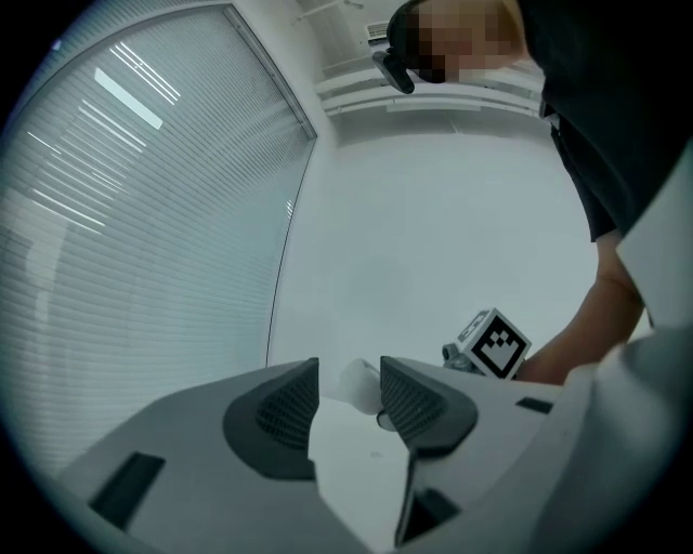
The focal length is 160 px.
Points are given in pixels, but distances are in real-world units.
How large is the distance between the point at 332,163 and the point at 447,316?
1326 mm

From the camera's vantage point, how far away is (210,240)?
1.440 feet

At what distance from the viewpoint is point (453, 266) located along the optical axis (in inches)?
28.15

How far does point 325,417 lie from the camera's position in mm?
466

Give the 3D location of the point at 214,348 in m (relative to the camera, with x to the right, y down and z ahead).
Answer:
(-0.453, 0.251, 0.444)

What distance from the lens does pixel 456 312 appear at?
2.159ft

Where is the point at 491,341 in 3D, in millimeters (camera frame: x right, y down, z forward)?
(151, 69, 132)

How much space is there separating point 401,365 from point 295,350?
33.89 inches

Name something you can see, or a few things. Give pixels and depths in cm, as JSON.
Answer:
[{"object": "fan", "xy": [356, 380], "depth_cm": 17.0}]

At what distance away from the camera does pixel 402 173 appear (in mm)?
951

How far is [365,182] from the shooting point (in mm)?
1016

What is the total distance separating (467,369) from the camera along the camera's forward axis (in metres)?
0.145

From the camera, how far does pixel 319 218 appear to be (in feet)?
3.359

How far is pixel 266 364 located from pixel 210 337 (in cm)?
31.5

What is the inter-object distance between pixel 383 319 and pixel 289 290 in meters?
0.482

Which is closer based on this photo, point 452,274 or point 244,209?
point 244,209

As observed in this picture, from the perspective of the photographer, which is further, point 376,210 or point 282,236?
point 376,210

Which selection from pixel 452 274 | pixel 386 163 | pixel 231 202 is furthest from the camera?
pixel 386 163
